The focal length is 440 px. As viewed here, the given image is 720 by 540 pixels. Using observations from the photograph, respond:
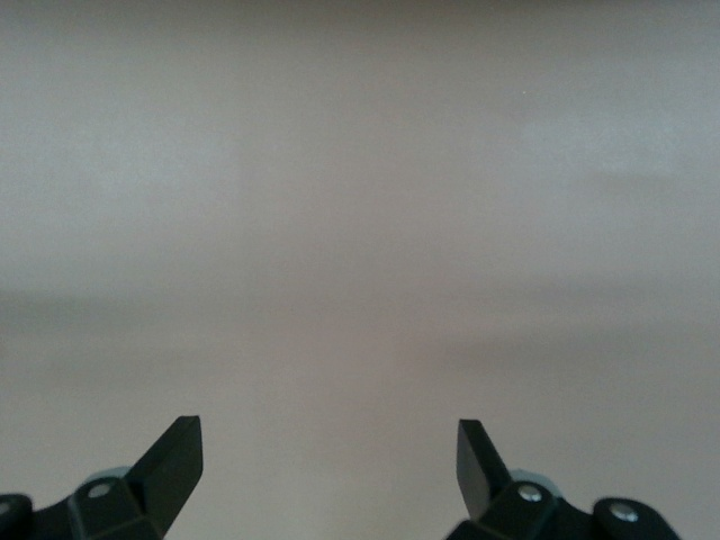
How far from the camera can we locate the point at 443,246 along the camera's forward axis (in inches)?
22.12

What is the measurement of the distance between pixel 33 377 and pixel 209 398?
0.239m

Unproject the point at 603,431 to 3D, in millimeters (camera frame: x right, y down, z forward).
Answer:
(336, 223, 603)

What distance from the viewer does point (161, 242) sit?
21.90 inches

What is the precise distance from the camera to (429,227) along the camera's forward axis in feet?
1.830

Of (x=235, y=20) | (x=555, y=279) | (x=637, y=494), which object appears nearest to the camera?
(x=235, y=20)

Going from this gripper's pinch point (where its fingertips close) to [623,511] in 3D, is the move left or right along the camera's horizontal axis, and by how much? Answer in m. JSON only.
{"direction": "right", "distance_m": 0.069}

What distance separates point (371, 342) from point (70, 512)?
0.486m

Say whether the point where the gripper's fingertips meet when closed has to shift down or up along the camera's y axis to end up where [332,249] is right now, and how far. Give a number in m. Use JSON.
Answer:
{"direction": "up", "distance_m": 0.089}

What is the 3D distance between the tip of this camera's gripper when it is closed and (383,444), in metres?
0.477

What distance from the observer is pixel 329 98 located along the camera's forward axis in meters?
0.532

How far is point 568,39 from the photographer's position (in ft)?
1.722

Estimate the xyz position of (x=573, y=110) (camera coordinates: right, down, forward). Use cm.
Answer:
(26.2, -20.0, 53.8)

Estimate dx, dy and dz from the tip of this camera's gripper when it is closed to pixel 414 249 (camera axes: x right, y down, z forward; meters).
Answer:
(0.077, -0.089, 0.398)

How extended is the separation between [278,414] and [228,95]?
419 mm

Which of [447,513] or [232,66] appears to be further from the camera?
[447,513]

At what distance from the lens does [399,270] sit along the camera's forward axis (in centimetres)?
56.6

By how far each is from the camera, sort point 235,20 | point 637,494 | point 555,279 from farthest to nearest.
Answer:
1. point 637,494
2. point 555,279
3. point 235,20

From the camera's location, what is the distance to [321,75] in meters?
0.528

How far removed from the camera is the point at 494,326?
57.9 centimetres

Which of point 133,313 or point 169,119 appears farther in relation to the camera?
point 133,313

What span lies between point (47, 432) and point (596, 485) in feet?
2.538

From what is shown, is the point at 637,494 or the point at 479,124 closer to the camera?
the point at 479,124

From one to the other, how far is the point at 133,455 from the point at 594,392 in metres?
0.645

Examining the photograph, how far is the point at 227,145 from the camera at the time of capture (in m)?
0.539

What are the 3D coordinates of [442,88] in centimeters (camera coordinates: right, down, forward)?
(9.8, -22.5, 53.2)

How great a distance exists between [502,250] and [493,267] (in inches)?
0.97
